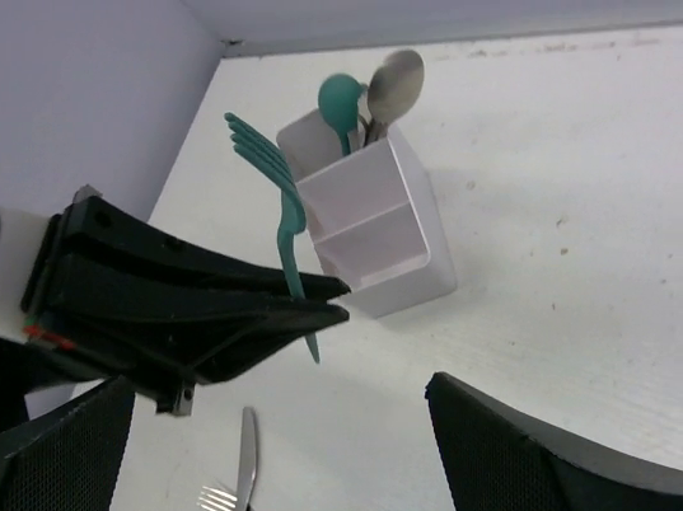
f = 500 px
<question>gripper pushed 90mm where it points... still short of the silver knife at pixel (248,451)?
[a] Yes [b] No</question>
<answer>a</answer>
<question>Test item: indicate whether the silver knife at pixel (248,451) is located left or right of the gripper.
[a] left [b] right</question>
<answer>a</answer>
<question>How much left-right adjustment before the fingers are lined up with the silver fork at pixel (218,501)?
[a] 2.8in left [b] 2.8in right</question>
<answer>a</answer>
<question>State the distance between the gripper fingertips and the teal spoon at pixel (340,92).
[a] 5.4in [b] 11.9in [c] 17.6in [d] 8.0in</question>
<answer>b</answer>
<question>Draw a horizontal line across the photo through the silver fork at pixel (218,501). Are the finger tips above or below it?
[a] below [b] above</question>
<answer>b</answer>
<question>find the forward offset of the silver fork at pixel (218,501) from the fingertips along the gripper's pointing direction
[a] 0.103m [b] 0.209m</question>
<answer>a</answer>
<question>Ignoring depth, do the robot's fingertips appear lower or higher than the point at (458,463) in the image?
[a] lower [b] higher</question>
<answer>b</answer>
